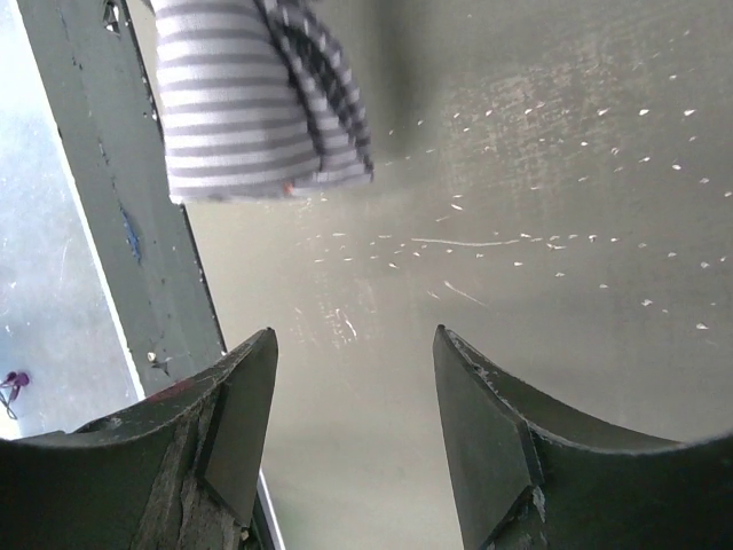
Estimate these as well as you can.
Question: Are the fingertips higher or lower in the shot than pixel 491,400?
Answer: higher

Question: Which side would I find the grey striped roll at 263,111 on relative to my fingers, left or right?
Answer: left

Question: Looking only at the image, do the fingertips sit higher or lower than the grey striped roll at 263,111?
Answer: lower

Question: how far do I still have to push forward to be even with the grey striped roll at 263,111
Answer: about 4.4 cm

